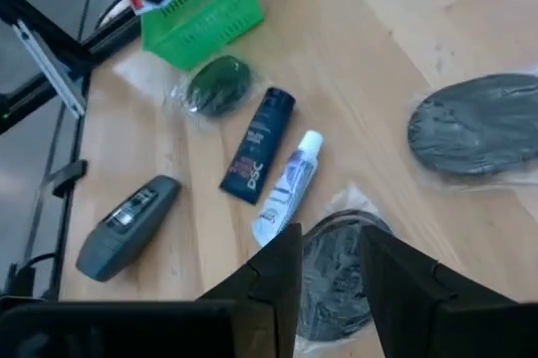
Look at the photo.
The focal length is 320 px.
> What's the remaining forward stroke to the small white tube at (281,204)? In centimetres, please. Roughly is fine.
13 centimetres
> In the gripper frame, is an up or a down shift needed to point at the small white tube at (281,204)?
Down
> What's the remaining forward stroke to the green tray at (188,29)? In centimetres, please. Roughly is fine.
31 centimetres
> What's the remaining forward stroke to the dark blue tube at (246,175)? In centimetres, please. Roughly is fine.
17 centimetres
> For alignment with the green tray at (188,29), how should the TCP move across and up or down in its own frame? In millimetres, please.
138 millimetres to the left, 92 millimetres up
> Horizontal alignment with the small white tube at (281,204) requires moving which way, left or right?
Left
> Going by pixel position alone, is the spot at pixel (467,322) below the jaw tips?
Yes
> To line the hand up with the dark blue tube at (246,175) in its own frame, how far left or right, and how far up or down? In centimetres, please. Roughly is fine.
6 centimetres to the left, 4 centimetres down
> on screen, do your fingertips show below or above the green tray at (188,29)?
Below
